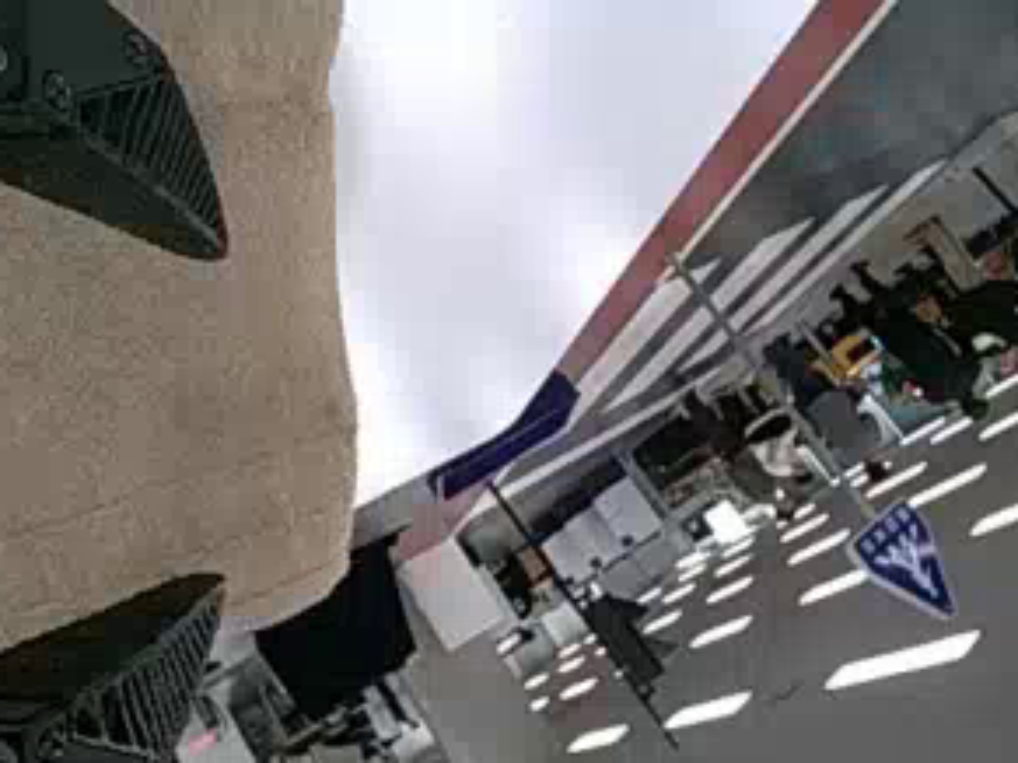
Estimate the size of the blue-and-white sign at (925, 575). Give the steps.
Physical size: about 48.3 cm
Edges: (871, 521), (957, 608)
Size in the image = sqrt((957 - 871)^2 + (608 - 521)^2) = 122 px
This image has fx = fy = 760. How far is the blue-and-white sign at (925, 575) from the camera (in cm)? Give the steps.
Distance = focal length * physical size / size in the image = 760 * 48.3 / 122 = 300.9 cm
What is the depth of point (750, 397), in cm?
815.5
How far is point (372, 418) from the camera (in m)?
0.661
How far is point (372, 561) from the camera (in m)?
4.626
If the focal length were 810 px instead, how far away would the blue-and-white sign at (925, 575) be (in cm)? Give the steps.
Distance = focal length * physical size / size in the image = 810 * 48.3 / 122 = 320.7 cm
